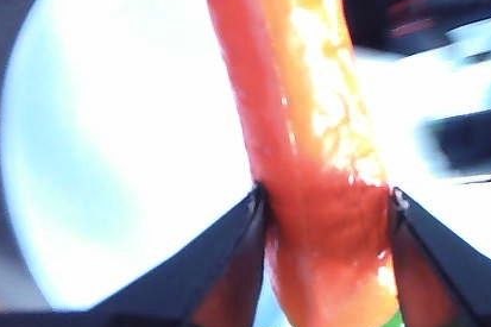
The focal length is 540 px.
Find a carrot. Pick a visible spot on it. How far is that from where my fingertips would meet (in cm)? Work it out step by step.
Where the fingertips would meet: at (327, 204), depth ≈ 13.3 cm
Carrot: at (289, 73), depth ≈ 12.2 cm
Forward = object depth - fingertip depth = 12.2 - 13.3 = -1.1 cm
Right of the fingertips ≈ -0.9 cm
Down from the fingertips ≈ -3.2 cm
Distance = √(forward² + right² + down²) = √((-1.1)² + (-0.9)² + (-3.2)²) = 3.5 cm
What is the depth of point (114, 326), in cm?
7.2
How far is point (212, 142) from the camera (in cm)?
33.4
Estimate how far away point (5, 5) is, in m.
0.269
